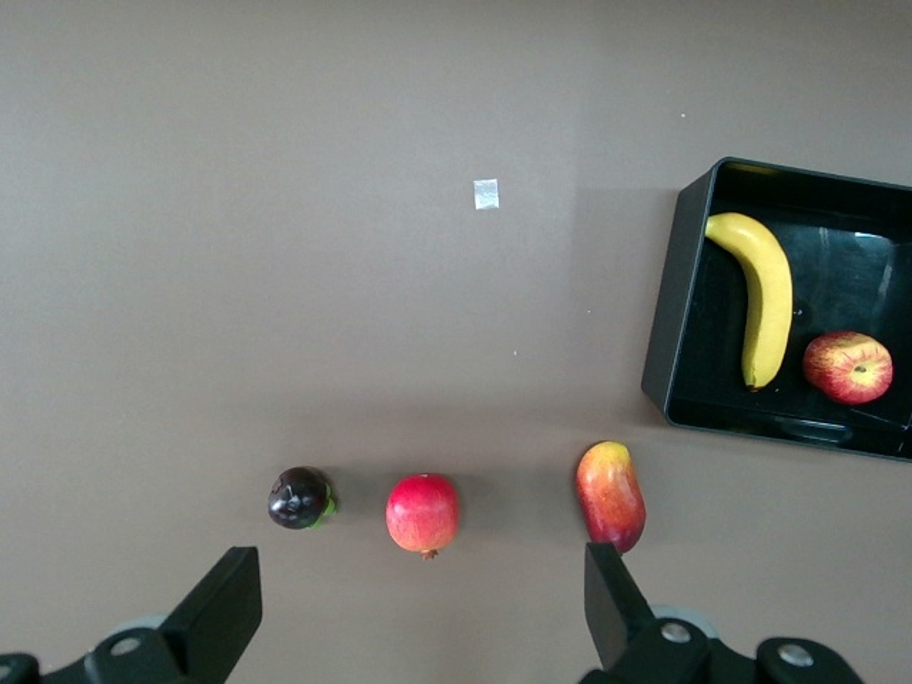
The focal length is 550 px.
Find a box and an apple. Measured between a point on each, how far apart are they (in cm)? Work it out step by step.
Box: pixel (663, 342), depth ≈ 54.1 cm
Apple: pixel (850, 366), depth ≈ 52.8 cm
Offset across the image ≈ 17.8 cm
Depth offset = 54.1 - 52.8 = 1.3 cm
Total distance = √(offset across the image² + depth offset²) = √(17.8² + 1.3²) = 17.8 cm
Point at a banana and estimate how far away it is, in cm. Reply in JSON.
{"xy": [765, 292], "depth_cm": 54.8}
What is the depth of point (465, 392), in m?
0.596
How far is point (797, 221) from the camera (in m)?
0.575
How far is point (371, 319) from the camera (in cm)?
58.7
